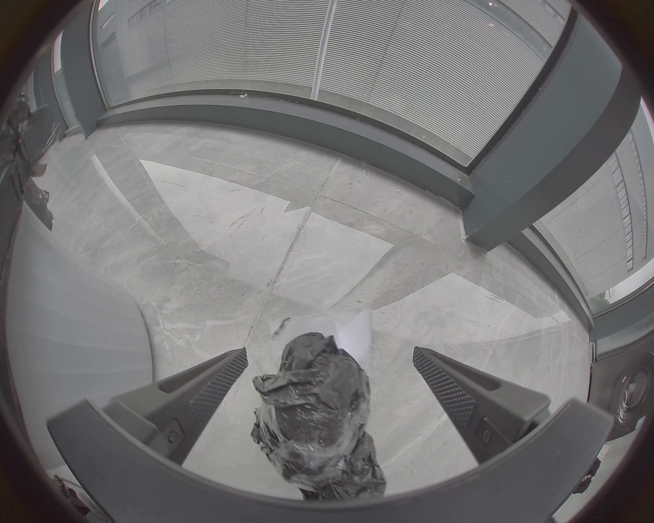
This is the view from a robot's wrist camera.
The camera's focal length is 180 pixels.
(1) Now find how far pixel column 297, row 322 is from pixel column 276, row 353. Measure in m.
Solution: ~0.039 meters
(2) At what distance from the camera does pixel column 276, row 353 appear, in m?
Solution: ~0.163 meters
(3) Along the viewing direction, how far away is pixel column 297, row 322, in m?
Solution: ~0.172 meters
